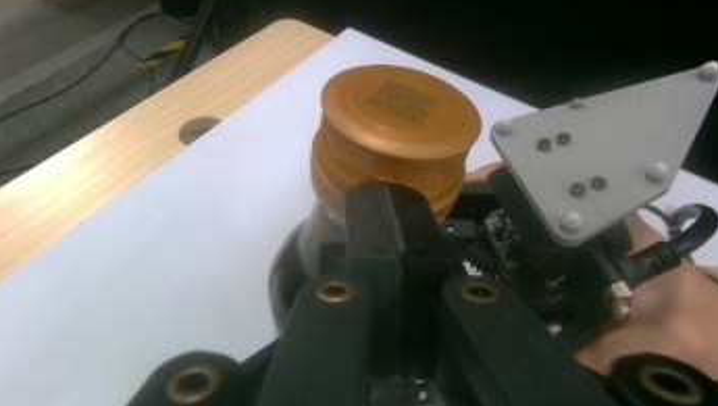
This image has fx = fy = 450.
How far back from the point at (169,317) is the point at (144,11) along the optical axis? 141.0 cm
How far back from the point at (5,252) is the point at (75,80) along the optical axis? 108.2 cm
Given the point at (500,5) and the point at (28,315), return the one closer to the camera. the point at (28,315)
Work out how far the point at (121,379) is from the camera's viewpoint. 28.3 cm
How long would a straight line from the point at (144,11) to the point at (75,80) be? 47.0 cm
